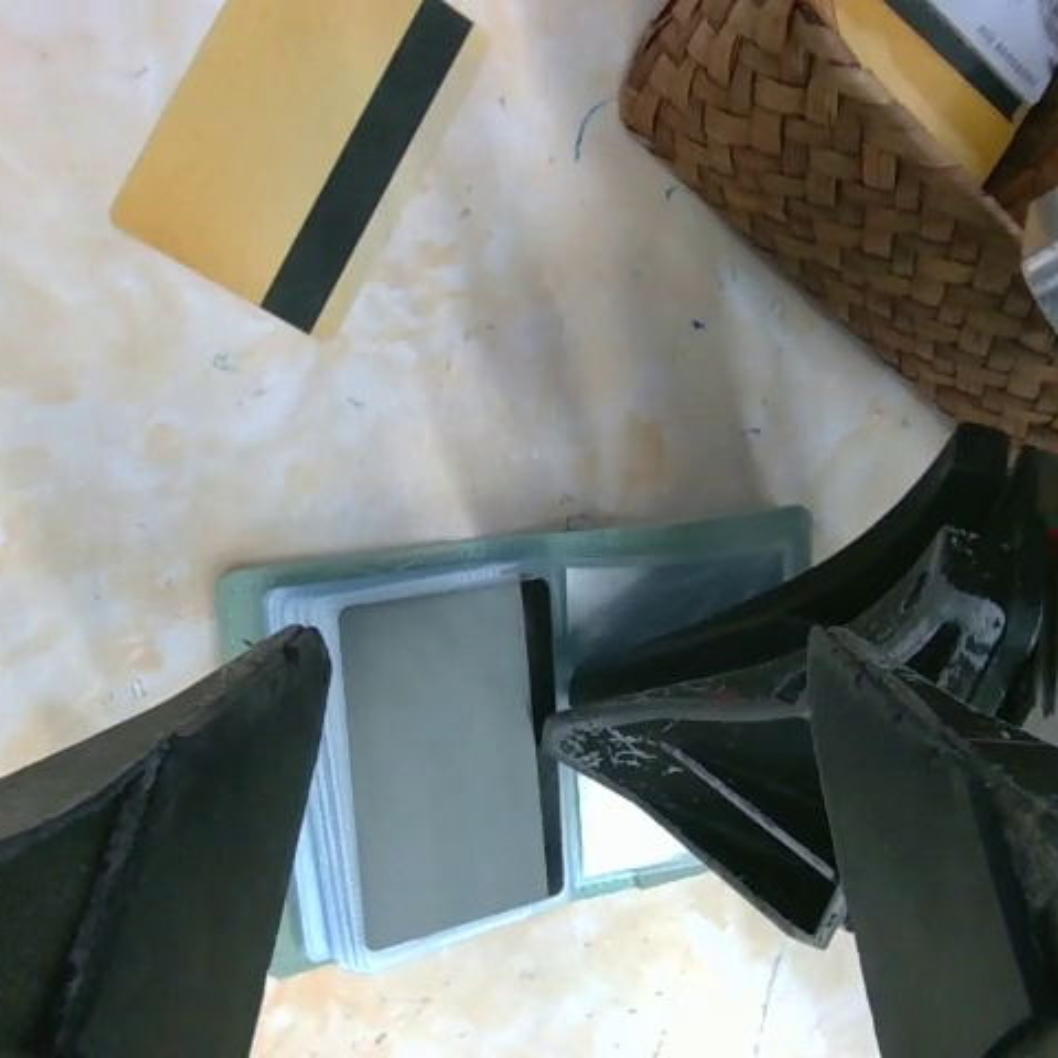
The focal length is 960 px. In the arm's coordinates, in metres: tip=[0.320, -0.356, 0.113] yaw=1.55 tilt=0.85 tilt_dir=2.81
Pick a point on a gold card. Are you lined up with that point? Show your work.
Gold card: pixel (325, 87)
Where the gripper would land, going straight down: (442, 581)
Offset right in the image ~ -0.026 m
Offset up in the image ~ 0.116 m
Image right, in the arm's axes = (cos(yaw), sin(yaw)) = (cos(1.55), sin(1.55)) = (0.021, 1.000)
Image up, in the arm's axes = (-sin(yaw), cos(yaw)) = (-1.000, 0.021)
Move = offset right * image right + offset up * image up = -0.026 * (0.021, 1.000) + 0.116 * (-1.000, 0.021) = (-0.117, -0.024) m
Target = tip + move = (0.320, -0.356) + (-0.117, -0.024) = (0.203, -0.380) m
Length of the move = sqrt((-0.117)**2 + (-0.024)**2) = 0.119 m
Lined up (within 0.02 m)? 0.119 >= 0.02, so no
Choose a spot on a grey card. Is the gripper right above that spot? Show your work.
Grey card: pixel (435, 649)
Where the gripper would land, going straight down: (442, 581)
Offset right in the image ~ -0.002 m
Offset up in the image ~ -0.017 m
Image right, in the arm's axes = (cos(yaw), sin(yaw)) = (cos(1.55), sin(1.55)) = (0.021, 1.000)
Image up, in the arm's axes = (-sin(yaw), cos(yaw)) = (-1.000, 0.021)
Move = offset right * image right + offset up * image up = -0.002 * (0.021, 1.000) + (-0.017) * (-1.000, 0.021) = (0.017, -0.002) m
Target = tip + move = (0.320, -0.356) + (0.017, -0.002) = (0.337, -0.358) m
Length of the move = sqrt(0.017**2 + (-0.002)**2) = 0.017 m
Lined up (within 0.02 m)? 0.017 < 0.02, so yes
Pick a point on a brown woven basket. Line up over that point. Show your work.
Brown woven basket: pixel (765, 115)
Where the gripper would land, going straight down: (442, 581)
Offset right in the image ~ 0.064 m
Offset up in the image ~ 0.105 m
Image right, in the arm's axes = (cos(yaw), sin(yaw)) = (cos(1.55), sin(1.55)) = (0.021, 1.000)
Image up, in the arm's axes = (-sin(yaw), cos(yaw)) = (-1.000, 0.021)
Move = offset right * image right + offset up * image up = 0.064 * (0.021, 1.000) + 0.105 * (-1.000, 0.021) = (-0.104, 0.066) m
Target = tip + move = (0.320, -0.356) + (-0.104, 0.066) = (0.216, -0.290) m
Length of the move = sqrt((-0.104)**2 + 0.066**2) = 0.123 m
Already lined up (within 0.02 m)? 0.123 >= 0.02, so no
